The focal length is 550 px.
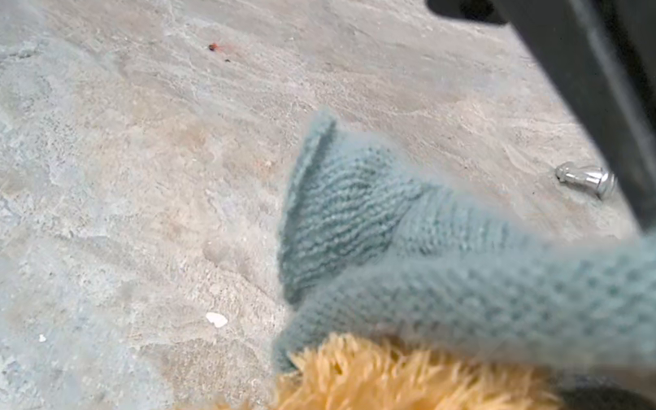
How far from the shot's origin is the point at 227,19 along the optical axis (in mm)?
451

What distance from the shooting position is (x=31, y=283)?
246mm

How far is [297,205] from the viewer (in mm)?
99

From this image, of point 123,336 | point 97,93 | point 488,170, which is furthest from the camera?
point 488,170

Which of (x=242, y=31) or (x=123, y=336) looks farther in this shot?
(x=242, y=31)

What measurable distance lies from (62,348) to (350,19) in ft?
1.274

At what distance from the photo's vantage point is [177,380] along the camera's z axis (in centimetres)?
23.4

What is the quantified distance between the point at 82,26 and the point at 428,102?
0.258 metres

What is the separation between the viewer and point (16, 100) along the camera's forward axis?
0.320 m

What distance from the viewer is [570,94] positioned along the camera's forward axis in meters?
0.070

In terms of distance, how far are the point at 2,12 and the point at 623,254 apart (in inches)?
15.76

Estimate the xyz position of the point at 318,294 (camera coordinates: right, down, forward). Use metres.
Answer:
(-0.001, 0.014, 0.093)

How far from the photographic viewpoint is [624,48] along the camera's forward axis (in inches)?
2.46

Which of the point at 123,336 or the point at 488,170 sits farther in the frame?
the point at 488,170

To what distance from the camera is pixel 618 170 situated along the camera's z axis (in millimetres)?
64

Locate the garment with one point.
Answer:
[496,286]

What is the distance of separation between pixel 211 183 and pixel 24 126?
3.67 inches

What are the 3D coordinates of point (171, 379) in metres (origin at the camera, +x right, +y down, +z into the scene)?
(-0.062, 0.068, 0.233)
